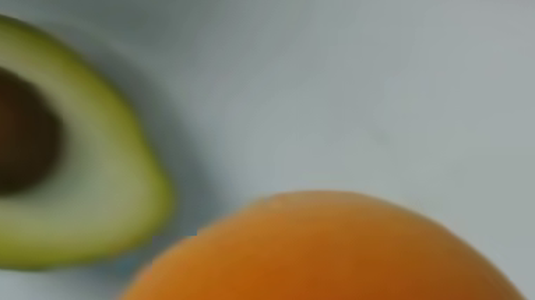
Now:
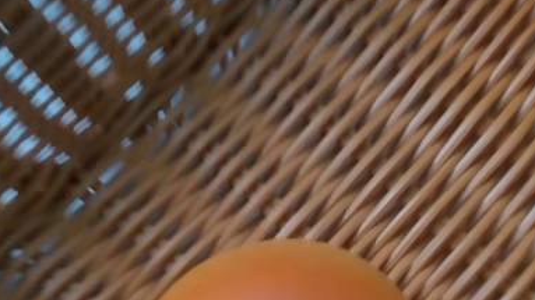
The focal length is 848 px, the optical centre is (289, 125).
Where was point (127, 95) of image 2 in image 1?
out of view
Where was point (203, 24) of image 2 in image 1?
out of view
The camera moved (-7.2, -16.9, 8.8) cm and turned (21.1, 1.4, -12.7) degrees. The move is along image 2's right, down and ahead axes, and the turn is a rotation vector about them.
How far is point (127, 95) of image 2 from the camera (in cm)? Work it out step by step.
Same point in image 1: out of view, so can't triangulate
Depth by eye ≈ 20.1 cm
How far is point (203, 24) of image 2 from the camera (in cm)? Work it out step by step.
Same point in image 1: out of view, so can't triangulate
Depth by eye ≈ 20.6 cm
